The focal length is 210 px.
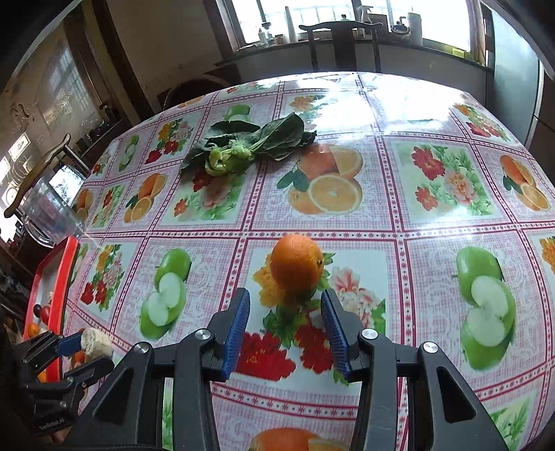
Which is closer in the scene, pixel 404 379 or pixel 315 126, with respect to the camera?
pixel 404 379

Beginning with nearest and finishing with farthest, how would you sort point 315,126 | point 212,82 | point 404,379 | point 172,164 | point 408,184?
point 404,379, point 408,184, point 315,126, point 172,164, point 212,82

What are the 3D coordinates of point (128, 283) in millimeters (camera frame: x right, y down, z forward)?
(-161, 46, 176)

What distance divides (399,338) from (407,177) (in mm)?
137

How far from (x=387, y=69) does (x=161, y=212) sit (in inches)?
52.65

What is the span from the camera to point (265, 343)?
12.4cm

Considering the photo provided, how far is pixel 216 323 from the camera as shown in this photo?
0.087m

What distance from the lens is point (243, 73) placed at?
44.27 inches

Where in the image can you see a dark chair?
(341, 40)

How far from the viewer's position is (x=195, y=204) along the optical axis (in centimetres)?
21.5

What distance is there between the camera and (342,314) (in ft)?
0.305

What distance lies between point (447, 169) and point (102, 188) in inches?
22.24

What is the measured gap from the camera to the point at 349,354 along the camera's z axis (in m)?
0.070

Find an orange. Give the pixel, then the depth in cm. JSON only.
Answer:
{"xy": [297, 264], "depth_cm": 11.9}

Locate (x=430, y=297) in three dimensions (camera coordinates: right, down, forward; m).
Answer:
(0.095, 0.038, 0.110)

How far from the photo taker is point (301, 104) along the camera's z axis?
0.827 ft

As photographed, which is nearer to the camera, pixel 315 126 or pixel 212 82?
pixel 315 126

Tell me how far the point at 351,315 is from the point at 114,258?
26.4 centimetres

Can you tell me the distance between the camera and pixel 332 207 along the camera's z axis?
0.170 m

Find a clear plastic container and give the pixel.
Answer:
(49, 211)
